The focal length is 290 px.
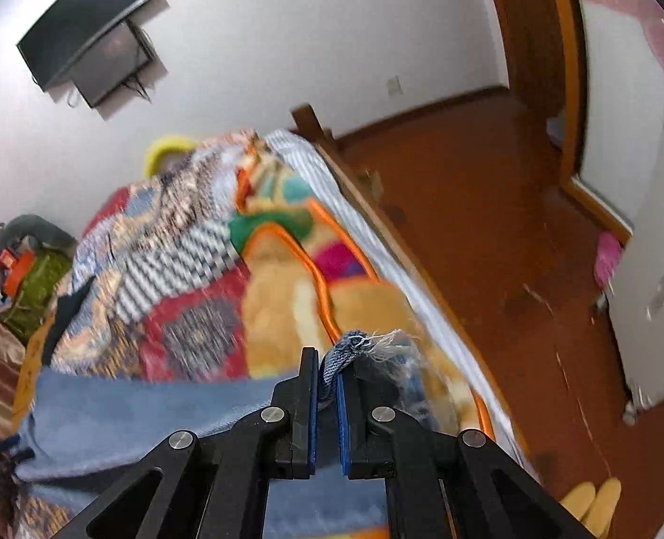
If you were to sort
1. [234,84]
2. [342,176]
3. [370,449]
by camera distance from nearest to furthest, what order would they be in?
[370,449], [342,176], [234,84]

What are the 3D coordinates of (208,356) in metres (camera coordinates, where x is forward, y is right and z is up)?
(0.285, -0.133, -0.093)

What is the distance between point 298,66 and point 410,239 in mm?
1016

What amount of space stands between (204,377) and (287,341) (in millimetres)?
105

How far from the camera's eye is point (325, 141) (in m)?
0.867

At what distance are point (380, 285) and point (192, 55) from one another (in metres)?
1.406

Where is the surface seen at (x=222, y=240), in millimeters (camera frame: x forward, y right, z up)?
(370, -146, 40)

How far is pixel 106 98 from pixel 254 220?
138.8 cm

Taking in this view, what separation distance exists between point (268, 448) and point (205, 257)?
0.364 meters

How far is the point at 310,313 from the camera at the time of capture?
0.855 feet

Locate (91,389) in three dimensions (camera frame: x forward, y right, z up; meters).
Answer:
(0.241, -0.292, -0.140)

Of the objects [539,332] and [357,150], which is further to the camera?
[357,150]

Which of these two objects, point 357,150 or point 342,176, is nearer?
point 342,176

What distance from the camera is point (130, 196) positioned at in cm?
66.3

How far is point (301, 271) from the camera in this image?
313 mm

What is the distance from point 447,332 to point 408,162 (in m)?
1.154

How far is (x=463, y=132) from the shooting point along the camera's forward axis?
130.3 centimetres

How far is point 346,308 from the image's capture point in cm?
26.5

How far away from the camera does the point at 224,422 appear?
202 millimetres

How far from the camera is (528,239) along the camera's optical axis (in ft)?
2.654

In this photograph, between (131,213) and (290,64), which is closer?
(131,213)

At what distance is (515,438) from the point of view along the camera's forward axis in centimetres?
18.5

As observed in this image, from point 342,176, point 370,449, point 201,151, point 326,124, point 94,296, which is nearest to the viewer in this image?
point 370,449
